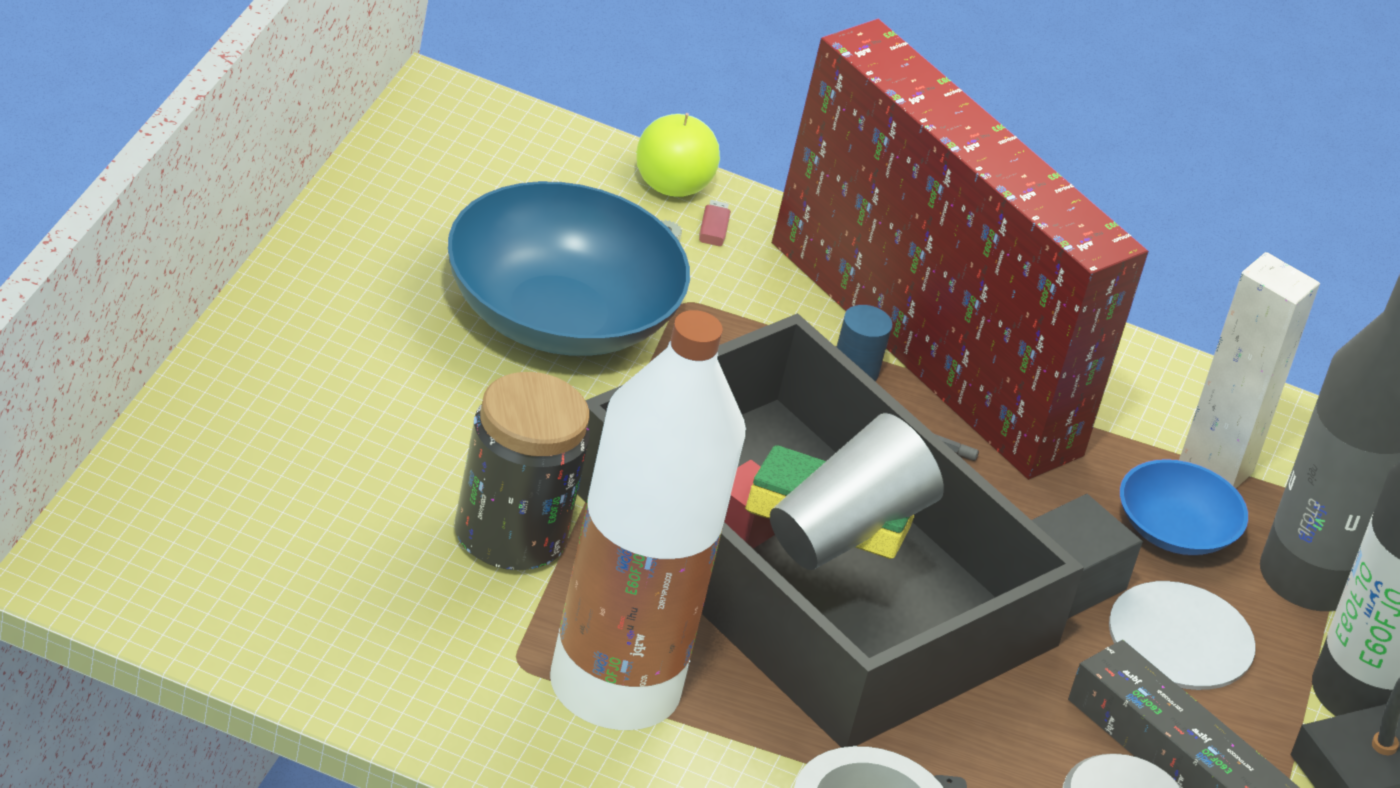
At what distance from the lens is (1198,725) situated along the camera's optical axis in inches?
112.83

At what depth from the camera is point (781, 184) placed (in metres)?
4.540

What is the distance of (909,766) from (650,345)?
478 millimetres

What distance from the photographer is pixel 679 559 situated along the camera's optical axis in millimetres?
2723

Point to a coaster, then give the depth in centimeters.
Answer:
(1184, 633), 298.2 centimeters

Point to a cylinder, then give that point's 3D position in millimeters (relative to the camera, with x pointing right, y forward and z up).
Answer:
[865,337], at (119, 3098, 41)

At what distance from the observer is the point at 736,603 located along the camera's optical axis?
2.881m

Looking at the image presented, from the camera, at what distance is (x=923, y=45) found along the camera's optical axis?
4780mm

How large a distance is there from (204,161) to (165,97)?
5.105 feet

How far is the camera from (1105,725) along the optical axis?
113.99 inches

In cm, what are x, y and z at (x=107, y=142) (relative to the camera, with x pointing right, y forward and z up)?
(-60.5, 439.1, 25.7)

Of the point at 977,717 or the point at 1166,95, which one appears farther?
the point at 1166,95

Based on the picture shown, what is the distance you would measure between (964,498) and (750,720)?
0.789 ft

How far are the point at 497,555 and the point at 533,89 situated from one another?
1.745 metres

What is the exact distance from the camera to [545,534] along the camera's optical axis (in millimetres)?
2893

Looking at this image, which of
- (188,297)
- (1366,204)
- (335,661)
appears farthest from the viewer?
(1366,204)

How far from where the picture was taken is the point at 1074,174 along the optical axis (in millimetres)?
4647

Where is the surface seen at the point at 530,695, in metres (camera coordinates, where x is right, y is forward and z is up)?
(-0.111, 2.827, -0.198)

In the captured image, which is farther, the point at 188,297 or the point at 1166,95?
the point at 1166,95
